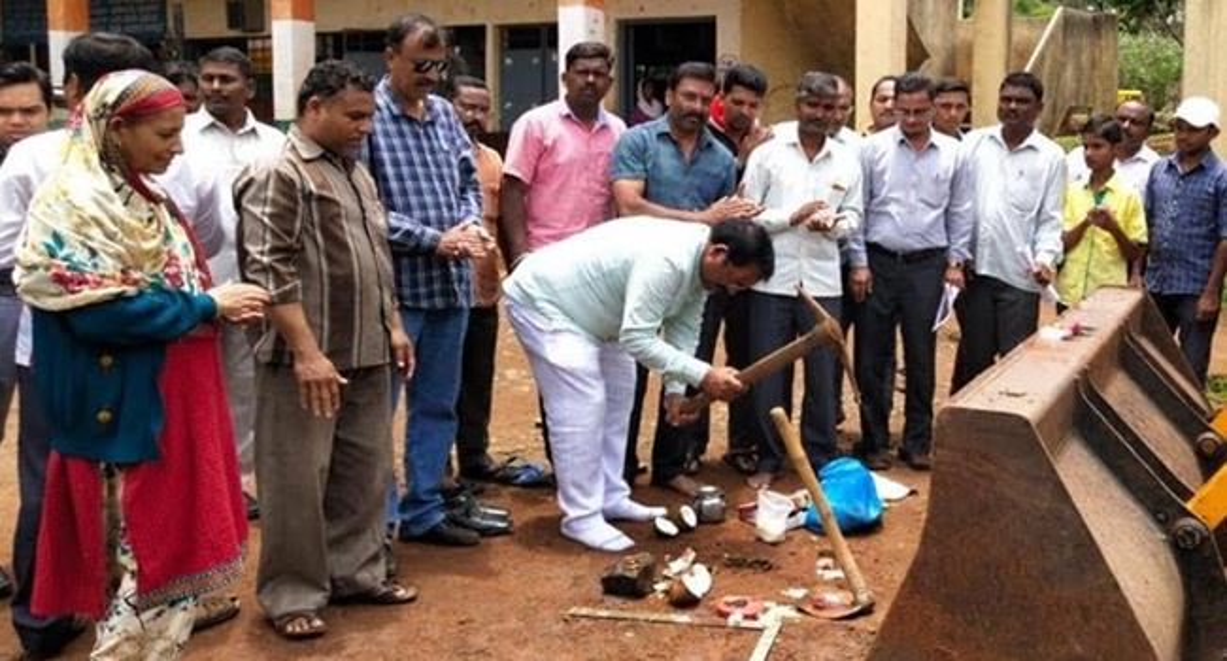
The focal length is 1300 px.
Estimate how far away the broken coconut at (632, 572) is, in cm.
457.8
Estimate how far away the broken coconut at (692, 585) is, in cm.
455.3
